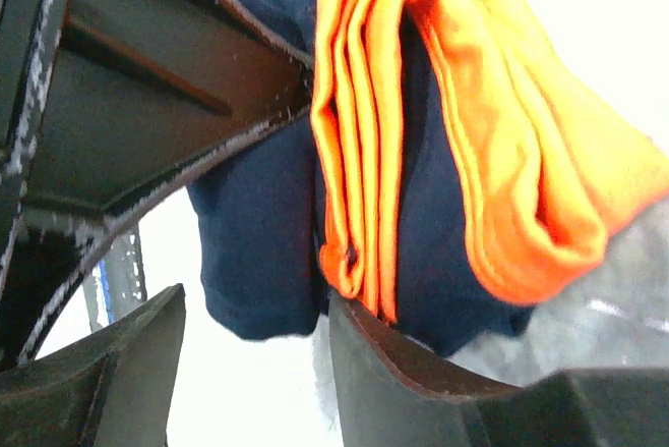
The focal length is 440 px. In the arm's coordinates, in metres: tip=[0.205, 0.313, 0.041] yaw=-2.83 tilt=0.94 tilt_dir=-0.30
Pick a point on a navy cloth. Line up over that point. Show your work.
Navy cloth: pixel (258, 199)
Where the gripper would land: (254, 297)
Gap right in the image ≈ 0.008 m
Gap up in the image ≈ 0.036 m
Image right, in the arm's axes = (cos(yaw), sin(yaw)) = (cos(-2.83), sin(-2.83)) = (-0.952, -0.307)
Image up, in the arm's axes = (-sin(yaw), cos(yaw)) = (0.307, -0.952)
Move = gap right × image right + gap up × image up = 0.008 × (-0.952, -0.307) + 0.036 × (0.307, -0.952) = (0.003, -0.037) m
New position = tip + move = (0.205, 0.313) + (0.003, -0.037) = (0.208, 0.276) m
Distance to move = √(0.003² + (-0.037)²) = 0.037 m
Lined up before moving (within 0.02 m)? 0.037 ≥ 0.02, so no
